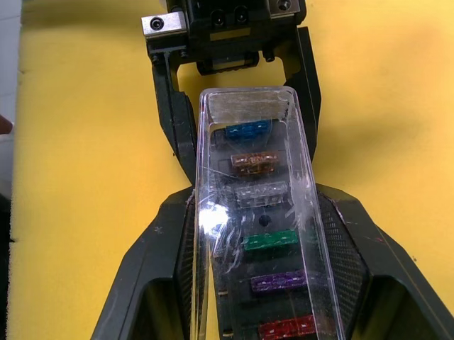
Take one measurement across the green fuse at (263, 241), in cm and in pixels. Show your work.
True size ≈ 1.7 cm
Edges: (244, 244), (297, 236)
Size in pixels = √((297 − 244)² + (244 − 236)²) = 54 px
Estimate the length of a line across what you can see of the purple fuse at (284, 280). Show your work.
True size ≈ 1.6 cm
Edges: (251, 285), (305, 278)
Size in pixels = √((305 − 251)² + (285 − 278)²) = 54 px
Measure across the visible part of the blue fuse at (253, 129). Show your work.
True size ≈ 1.8 cm
Edges: (225, 135), (270, 127)
Size in pixels = √((270 − 225)² + (135 − 127)²) = 46 px
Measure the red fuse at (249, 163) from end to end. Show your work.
True size ≈ 1.8 cm
Edges: (232, 165), (278, 161)
Size in pixels = √((278 − 232)² + (165 − 161)²) = 46 px
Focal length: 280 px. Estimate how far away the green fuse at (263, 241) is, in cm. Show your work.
Distance from the camera = focal length × true size ÷ size in pixels = 280 × 1.7 ÷ 54 = 8.8 cm
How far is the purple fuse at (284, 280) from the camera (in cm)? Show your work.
Distance from the camera = focal length × true size ÷ size in pixels = 280 × 1.6 ÷ 54 = 8.3 cm
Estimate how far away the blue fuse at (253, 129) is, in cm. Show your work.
Distance from the camera = focal length × true size ÷ size in pixels = 280 × 1.8 ÷ 46 = 11.0 cm
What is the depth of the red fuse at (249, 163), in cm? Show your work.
Distance from the camera = focal length × true size ÷ size in pixels = 280 × 1.8 ÷ 46 = 11.0 cm
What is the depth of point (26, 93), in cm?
17.4
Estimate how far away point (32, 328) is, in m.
0.120
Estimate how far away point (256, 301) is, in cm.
8.1
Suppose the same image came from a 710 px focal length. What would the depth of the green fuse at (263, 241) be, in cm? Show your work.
Distance from the camera = focal length × true size ÷ size in pixels = 710 × 1.7 ÷ 54 = 22.4 cm
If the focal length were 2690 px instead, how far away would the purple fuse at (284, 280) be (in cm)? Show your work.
Distance from the camera = focal length × true size ÷ size in pixels = 2690 × 1.6 ÷ 54 = 79.7 cm
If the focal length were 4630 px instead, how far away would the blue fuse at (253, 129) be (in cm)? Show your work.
Distance from the camera = focal length × true size ÷ size in pixels = 4630 × 1.8 ÷ 46 = 181.2 cm
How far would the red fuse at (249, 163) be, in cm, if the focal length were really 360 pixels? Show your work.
Distance from the camera = focal length × true size ÷ size in pixels = 360 × 1.8 ÷ 46 = 14.1 cm
